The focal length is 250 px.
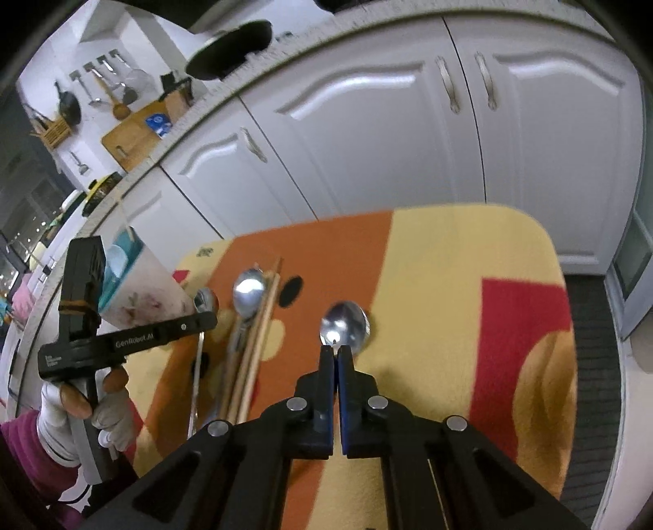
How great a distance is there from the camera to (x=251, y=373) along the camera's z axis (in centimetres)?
20.1

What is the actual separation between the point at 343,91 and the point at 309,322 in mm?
426

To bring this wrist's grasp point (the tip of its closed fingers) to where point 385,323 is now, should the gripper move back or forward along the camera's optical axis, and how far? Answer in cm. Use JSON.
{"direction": "forward", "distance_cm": 5.1}

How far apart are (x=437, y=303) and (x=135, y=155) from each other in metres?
1.23

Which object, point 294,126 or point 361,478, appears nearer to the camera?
point 361,478

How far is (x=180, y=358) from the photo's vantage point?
0.27m

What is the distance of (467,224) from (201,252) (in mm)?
430

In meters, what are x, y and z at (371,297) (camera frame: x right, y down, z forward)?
(0.034, 0.007, 0.200)

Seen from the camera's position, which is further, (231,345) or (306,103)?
(306,103)

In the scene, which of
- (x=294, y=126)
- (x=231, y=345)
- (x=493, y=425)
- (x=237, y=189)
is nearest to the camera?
(x=493, y=425)

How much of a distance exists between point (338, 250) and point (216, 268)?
0.681 feet

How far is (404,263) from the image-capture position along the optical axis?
204 mm

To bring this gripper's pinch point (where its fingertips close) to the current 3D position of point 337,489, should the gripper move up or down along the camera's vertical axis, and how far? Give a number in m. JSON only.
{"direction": "down", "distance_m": 0.087}

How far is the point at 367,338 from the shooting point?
17.8cm

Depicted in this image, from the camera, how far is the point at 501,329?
0.14 m

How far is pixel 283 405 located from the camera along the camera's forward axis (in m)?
0.08

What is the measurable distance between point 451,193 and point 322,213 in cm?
34.3

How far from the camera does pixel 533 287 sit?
137 millimetres

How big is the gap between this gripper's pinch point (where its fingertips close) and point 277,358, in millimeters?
89

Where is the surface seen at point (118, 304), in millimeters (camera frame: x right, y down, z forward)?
(-241, 17, 213)

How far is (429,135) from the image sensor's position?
384 mm

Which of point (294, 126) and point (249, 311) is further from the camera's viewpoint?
point (294, 126)

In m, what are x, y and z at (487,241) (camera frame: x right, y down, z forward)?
(0.134, -0.041, 0.178)

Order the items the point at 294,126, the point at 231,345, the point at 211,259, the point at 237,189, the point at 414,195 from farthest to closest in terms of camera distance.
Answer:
1. the point at 237,189
2. the point at 414,195
3. the point at 294,126
4. the point at 211,259
5. the point at 231,345

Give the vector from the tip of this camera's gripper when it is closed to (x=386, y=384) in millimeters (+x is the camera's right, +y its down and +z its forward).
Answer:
(36, 25, 23)

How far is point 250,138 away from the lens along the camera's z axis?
1.655ft

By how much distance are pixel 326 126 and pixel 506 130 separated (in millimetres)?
359
